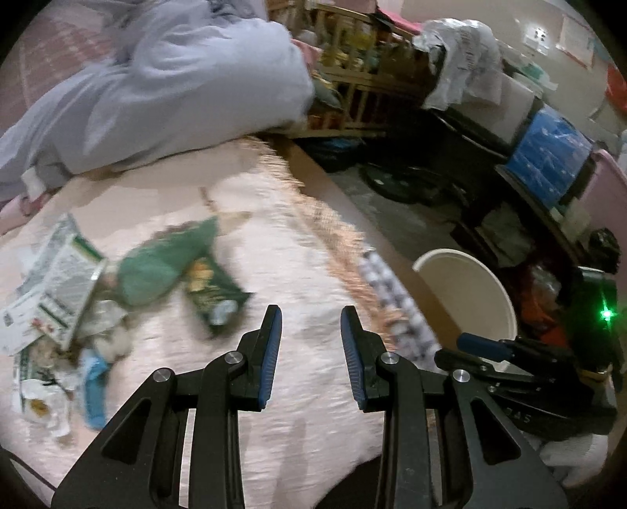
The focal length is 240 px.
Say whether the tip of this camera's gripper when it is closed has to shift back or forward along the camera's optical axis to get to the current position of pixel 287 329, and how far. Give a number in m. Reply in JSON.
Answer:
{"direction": "forward", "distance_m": 0.064}

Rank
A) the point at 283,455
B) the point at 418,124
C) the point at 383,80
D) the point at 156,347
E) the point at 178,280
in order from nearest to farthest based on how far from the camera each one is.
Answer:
the point at 283,455 < the point at 156,347 < the point at 178,280 < the point at 383,80 < the point at 418,124

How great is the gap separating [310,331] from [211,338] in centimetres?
8.4

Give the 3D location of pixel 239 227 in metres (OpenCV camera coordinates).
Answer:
(-0.080, -0.032, 0.261)

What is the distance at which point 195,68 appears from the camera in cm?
21.3

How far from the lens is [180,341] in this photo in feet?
0.587

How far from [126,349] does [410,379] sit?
9.20 inches

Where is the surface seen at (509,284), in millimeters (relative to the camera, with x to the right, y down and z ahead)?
(867, 126, 785)

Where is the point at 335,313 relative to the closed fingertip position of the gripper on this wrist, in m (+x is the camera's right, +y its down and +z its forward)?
(0.022, 0.017, 0.078)

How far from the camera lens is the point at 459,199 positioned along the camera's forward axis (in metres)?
1.179

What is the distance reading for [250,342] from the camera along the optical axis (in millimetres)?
91

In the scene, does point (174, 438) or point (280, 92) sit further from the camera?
point (280, 92)

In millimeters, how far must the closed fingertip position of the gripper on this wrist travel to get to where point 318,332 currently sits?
75

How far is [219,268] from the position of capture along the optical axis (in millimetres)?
209

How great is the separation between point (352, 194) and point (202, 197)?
90.1cm

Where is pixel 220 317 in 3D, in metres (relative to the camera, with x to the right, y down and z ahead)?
(-0.070, 0.048, 0.175)

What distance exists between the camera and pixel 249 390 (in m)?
0.067

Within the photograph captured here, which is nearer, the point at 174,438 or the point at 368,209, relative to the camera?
the point at 174,438

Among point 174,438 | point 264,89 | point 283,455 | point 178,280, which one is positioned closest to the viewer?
point 174,438

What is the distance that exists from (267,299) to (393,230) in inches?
34.92

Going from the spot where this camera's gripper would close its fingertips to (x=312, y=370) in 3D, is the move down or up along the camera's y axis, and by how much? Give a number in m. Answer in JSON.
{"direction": "down", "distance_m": 0.056}

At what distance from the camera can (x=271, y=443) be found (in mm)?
134

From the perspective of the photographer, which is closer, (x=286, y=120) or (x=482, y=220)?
(x=286, y=120)

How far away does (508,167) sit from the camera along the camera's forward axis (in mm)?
690

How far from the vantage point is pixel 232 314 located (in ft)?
0.589

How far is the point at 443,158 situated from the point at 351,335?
1.423m

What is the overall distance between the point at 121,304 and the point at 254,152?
26.7 centimetres
